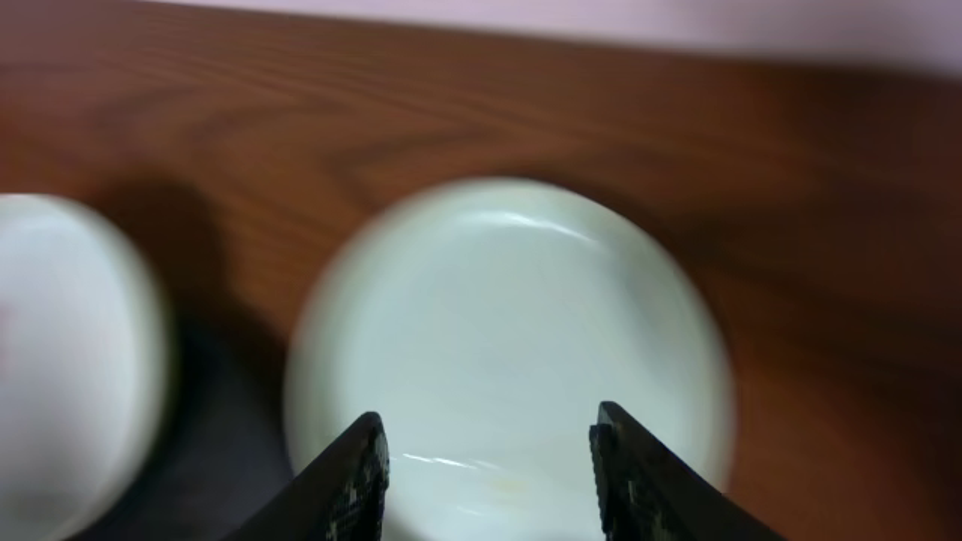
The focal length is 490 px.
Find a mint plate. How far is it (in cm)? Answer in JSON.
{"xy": [511, 317], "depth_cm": 23.6}
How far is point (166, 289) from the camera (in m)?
0.288
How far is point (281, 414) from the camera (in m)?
0.250
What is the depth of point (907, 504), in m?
0.186
